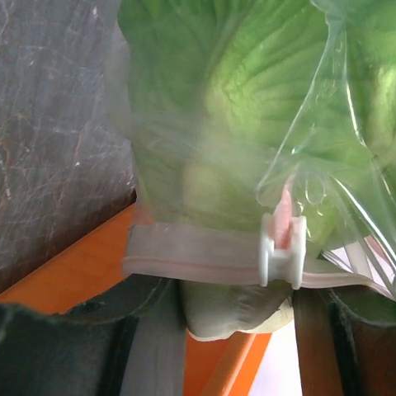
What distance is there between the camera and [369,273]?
9.0 cm

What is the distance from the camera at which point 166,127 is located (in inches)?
3.69

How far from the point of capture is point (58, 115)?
0.248 metres

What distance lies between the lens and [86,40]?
245mm

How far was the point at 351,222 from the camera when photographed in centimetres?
8.8

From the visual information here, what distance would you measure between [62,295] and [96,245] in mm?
53

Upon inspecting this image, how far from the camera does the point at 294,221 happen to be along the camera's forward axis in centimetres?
9.0

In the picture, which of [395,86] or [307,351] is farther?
[307,351]

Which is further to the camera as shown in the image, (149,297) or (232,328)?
(232,328)

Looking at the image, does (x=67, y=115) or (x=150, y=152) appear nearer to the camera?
(x=150, y=152)

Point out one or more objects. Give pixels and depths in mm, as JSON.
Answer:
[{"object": "zipper", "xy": [196, 258], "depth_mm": 97}]

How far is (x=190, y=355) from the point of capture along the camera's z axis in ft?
0.610

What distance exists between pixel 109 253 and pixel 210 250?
0.597ft

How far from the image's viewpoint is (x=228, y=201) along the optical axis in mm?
92

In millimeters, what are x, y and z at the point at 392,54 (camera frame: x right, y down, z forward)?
(46, -34, 78)

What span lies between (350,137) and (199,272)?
0.053 m

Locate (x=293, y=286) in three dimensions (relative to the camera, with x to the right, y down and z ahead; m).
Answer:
(0.027, 0.025, 0.096)

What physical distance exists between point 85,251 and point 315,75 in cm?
22.5
